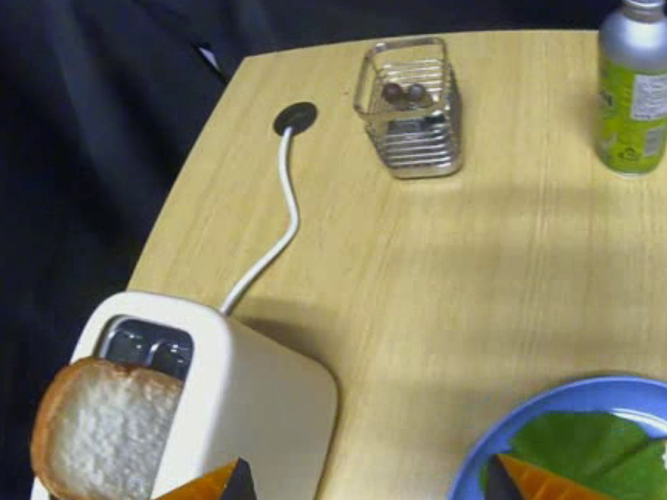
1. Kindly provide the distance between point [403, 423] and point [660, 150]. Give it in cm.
About 32.5 centimeters.
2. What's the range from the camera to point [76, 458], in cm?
Its depth is about 22.2 centimeters.
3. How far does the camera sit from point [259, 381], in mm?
Somewhere near 276 millimeters.
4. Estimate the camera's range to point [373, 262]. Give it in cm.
About 44.3 centimeters from the camera.
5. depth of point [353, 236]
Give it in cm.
Maybe 46.5 centimeters.
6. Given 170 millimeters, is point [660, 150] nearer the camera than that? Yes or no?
no
